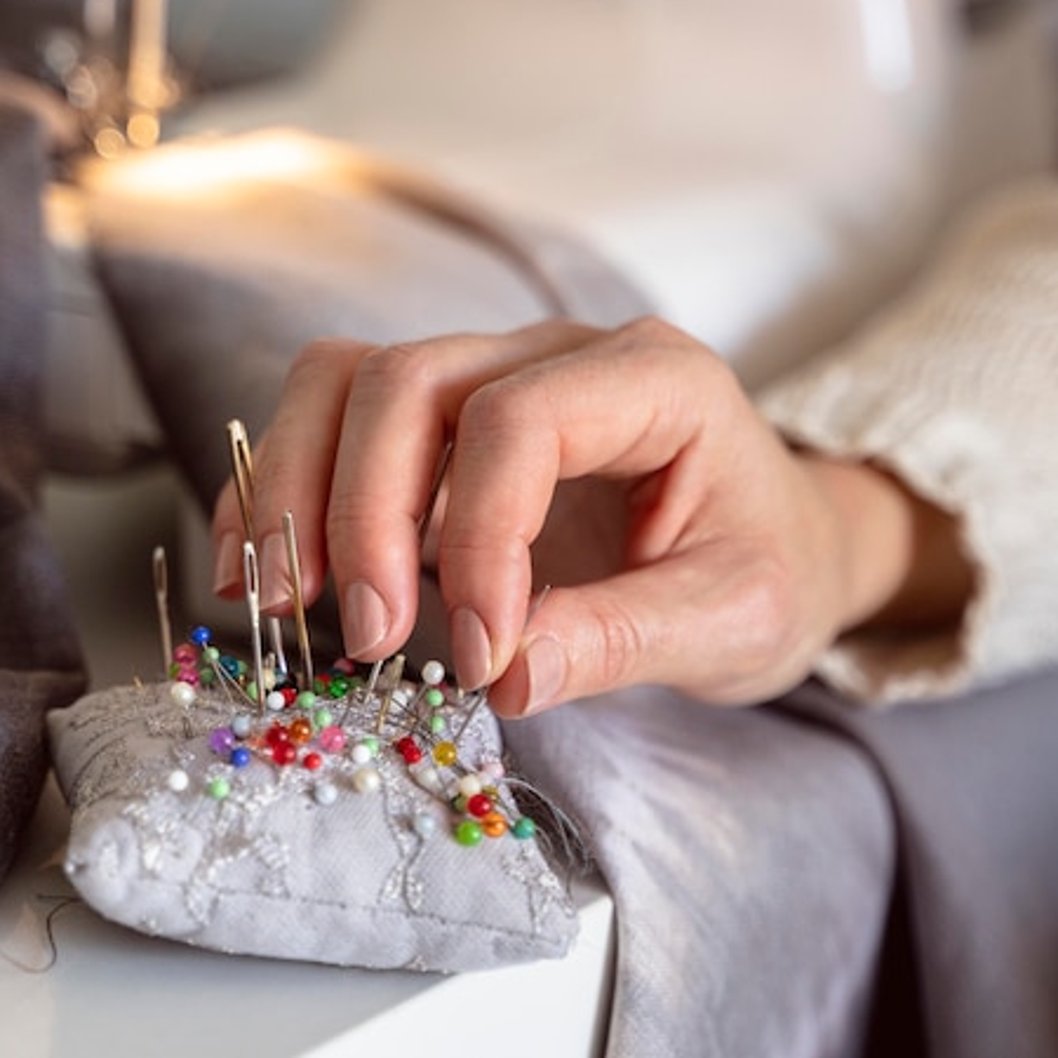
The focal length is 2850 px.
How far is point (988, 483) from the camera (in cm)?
71.5
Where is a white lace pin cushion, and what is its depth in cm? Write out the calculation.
Location: (304, 831)
Opposite edges: (55, 769), (567, 896)
Size in the image = √((567 - 55)² + (896 - 769)²) = 528 px
Real size ≈ 10.0 cm
Depth = focal length · real size / size in the image = 2850 · 10.0 / 528 = 54.0 cm
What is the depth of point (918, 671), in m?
0.71
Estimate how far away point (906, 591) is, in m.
0.72
